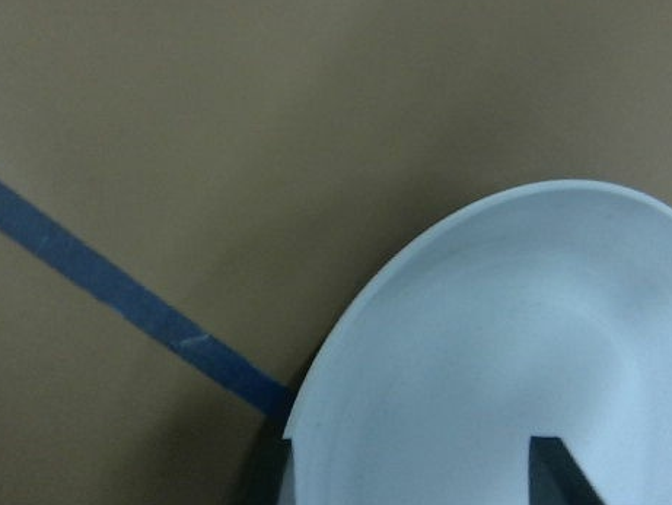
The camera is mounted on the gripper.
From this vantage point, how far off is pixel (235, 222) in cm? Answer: 19.7 centimeters.
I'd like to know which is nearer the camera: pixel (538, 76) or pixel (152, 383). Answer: Pixel (152, 383).
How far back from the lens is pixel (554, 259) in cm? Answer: 23.0 centimeters.
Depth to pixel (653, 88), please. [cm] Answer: 25.7 centimeters.
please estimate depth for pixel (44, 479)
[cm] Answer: 18.1 centimeters.
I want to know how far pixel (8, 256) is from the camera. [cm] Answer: 17.2 centimeters.
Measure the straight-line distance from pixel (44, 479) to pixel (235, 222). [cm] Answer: 8.4 centimeters.
